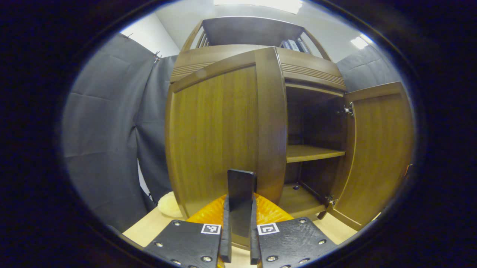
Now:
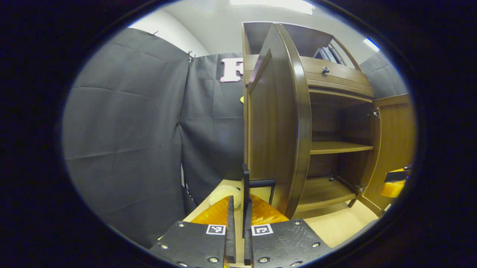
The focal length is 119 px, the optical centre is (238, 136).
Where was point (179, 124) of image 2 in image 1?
[136, 127]
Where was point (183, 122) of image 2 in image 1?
[139, 125]
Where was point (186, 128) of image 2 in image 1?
[142, 132]
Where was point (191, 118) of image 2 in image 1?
[147, 120]
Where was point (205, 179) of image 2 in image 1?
[163, 184]
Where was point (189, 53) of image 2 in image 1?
[156, 53]
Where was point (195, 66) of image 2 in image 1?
[157, 67]
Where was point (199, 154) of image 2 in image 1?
[155, 158]
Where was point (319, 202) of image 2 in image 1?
hidden
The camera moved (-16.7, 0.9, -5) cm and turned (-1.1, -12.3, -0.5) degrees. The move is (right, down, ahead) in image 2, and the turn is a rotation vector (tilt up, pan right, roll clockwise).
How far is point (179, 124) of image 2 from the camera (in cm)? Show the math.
In image 1: (136, 127)
Lens distortion: too large to triangulate
Estimated depth ≈ 96.4 cm
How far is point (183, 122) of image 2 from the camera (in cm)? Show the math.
In image 1: (139, 125)
Lens distortion: too large to triangulate
Estimated depth ≈ 96.3 cm
